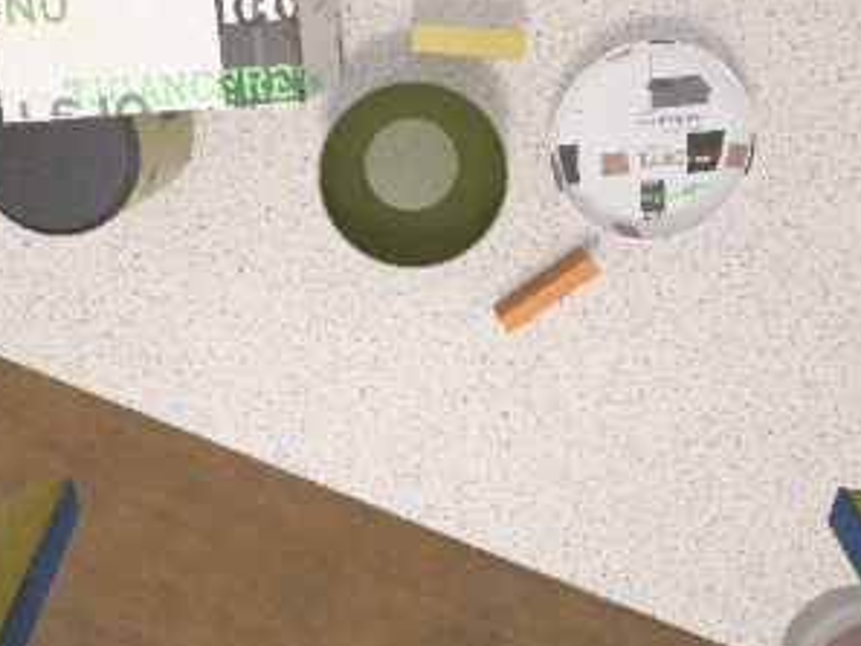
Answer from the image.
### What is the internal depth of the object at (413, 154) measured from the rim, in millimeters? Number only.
44

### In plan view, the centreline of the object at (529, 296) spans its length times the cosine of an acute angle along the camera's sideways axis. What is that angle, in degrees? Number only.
36

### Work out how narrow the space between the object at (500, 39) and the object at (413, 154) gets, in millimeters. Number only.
14

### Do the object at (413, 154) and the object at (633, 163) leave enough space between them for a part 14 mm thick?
yes

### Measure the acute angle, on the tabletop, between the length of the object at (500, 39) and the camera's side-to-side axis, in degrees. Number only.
5

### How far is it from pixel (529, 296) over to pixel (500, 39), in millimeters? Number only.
135

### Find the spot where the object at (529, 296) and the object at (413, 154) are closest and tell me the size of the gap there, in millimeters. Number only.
47

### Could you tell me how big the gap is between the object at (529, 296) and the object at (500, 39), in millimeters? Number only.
108

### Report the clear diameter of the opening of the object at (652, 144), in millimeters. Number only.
100

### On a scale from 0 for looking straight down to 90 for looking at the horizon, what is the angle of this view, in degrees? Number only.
18

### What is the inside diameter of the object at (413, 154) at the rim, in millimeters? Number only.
91

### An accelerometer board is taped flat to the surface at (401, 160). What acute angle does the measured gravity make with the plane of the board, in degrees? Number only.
90

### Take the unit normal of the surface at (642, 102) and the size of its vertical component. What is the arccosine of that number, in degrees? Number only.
0

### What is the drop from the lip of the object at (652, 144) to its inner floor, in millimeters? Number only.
21

